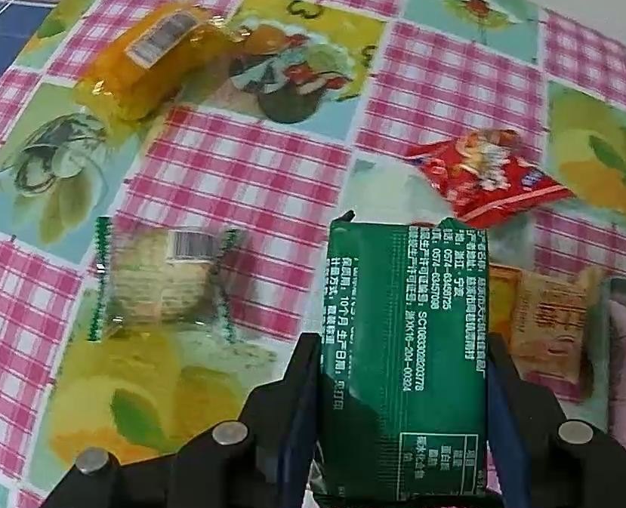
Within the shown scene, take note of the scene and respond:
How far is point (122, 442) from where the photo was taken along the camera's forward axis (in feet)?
0.67

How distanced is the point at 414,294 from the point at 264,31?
10.55 inches

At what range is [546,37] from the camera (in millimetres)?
319

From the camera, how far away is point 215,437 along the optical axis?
82mm

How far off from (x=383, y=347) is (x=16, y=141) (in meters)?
0.29

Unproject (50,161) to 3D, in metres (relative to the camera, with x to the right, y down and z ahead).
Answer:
(-0.174, -0.056, 0.264)

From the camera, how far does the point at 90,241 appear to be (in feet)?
0.80

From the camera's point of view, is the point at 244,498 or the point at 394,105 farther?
the point at 394,105

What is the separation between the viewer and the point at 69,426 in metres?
0.20

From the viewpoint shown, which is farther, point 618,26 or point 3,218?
point 618,26

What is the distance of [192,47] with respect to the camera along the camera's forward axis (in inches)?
10.19

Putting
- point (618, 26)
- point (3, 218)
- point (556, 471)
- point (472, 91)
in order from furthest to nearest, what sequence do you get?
point (618, 26), point (472, 91), point (3, 218), point (556, 471)

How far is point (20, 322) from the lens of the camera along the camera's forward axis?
223 millimetres

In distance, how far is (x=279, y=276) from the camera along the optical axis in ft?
0.80

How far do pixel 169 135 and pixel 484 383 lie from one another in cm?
24.1

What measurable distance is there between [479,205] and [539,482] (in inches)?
7.01

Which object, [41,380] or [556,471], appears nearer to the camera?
[556,471]

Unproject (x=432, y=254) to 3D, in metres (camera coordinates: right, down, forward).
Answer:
(0.028, 0.000, 0.107)

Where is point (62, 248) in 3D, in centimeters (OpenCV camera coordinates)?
(-14.6, -0.1, 24.1)

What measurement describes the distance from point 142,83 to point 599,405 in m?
0.31

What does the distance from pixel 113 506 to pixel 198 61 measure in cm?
26.5

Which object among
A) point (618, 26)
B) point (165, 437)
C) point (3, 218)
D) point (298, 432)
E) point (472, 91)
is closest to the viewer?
point (298, 432)

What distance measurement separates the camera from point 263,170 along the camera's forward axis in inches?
10.50
